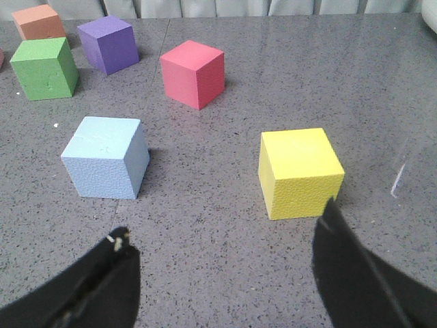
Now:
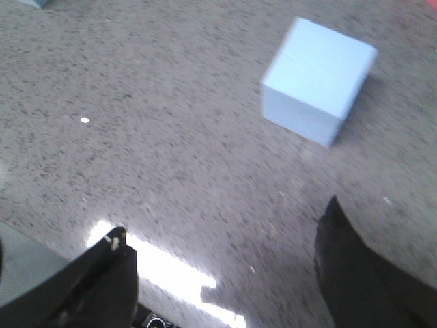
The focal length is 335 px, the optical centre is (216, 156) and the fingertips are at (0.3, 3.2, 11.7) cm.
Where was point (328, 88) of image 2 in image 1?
[111, 147]
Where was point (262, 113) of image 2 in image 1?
[78, 194]
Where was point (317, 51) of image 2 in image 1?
[100, 130]
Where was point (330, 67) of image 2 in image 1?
[111, 136]
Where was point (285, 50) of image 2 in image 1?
[76, 135]
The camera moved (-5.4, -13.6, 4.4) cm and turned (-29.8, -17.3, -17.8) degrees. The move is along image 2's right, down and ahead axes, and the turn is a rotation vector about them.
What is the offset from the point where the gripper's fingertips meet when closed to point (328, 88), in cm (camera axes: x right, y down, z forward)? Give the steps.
Same point in image 1: (111, 147)
Lens distortion: small
Without the rotation = (111, 147) rotated by (29.8, 17.3, 17.8) degrees = (246, -63)
Disparity in y = -63 - 88 = -151 px
Pixels from centre = -63 - 156 = -219 px
Depth = (focal length * move down - pixels from centre * move ahead) / disparity = (335 * (-13.6) - (-219) * 4.4) / (-151) = (-4556 - (-963.6)) / (-151) = -3592.4 / (-151) = 23.8 cm
Right of the camera = (x - centre x) * depth / focal length = (328 - 216) * 23.8 / 335 = 8.0 cm
Down from the camera = (y - centre y) * depth / focal length = (88 - 156) * 23.8 / 335 = -4.8 cm
From the fingertips = (right, down, depth) - fingertips = (8.0, -4.8, 23.8) - (0.3, 3.2, 11.7) = (7.7, -8.0, 12.1) cm
If I closed now, would that point be between the fingertips? no
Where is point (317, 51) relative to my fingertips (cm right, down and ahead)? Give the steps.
Same point in image 1: (100, 130)
Lens distortion: small
Without the rotation = (100, 130) rotated by (29.8, 17.3, 17.8) degrees = (239, -89)
Disparity in y = -89 - 51 = -140 px
Pixels from centre = -89 - 156 = -245 px
Depth = (focal length * move down - pixels from centre * move ahead) / disparity = (335 * (-13.6) - (-245) * 4.4) / (-140) = (-4556 - (-1078)) / (-140) = -3478 / (-140) = 24.8 cm
Right of the camera = (x - centre x) * depth / focal length = (317 - 216) * 24.8 / 335 = 7.5 cm
Down from the camera = (y - centre y) * depth / focal length = (51 - 156) * 24.8 / 335 = -7.8 cm
From the fingertips = (right, down, depth) - fingertips = (7.5, -7.8, 24.8) - (0.3, 3.2, 11.7) = (7.2, -11.0, 13.1) cm
If I closed now, would that point be between the fingertips? no
